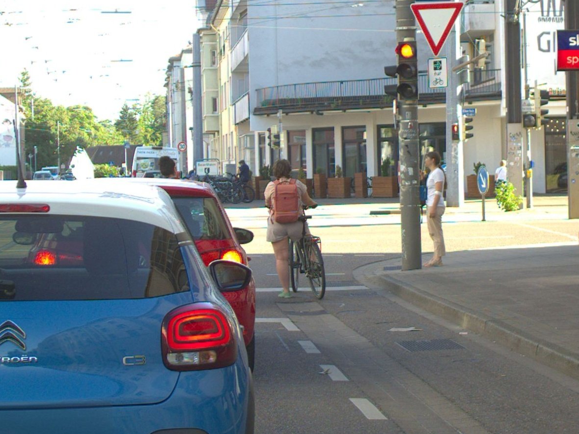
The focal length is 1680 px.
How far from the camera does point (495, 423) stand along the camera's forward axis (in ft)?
33.8

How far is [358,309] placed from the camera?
19.0 metres

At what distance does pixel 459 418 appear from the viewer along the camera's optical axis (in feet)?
35.0

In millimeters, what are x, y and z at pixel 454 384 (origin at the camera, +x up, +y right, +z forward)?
(-1197, 1191, 12179)

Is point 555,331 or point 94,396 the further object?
point 555,331

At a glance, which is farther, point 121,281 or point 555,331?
point 555,331

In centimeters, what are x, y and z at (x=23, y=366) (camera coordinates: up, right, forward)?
(-49, -88, 557)

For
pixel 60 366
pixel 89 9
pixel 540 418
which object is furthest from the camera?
pixel 89 9

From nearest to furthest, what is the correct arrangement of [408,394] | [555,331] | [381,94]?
1. [408,394]
2. [555,331]
3. [381,94]

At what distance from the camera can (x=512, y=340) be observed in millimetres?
14465

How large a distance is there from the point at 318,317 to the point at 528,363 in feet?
17.5

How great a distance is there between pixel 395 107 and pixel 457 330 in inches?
2010

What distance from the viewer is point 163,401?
18.5ft

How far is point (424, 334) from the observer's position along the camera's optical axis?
15.8 m

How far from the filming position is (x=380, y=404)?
1120cm

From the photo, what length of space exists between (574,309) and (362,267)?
9.41 metres

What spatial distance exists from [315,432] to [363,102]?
5781 centimetres

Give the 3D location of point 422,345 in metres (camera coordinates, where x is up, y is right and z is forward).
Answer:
(-1.12, 1.16, 14.77)

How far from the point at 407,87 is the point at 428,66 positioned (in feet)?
4.32

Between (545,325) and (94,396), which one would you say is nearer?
(94,396)

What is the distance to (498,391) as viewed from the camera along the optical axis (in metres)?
11.7

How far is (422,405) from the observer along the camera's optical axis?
11.2 metres

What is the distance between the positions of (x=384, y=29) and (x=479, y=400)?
63.8 metres
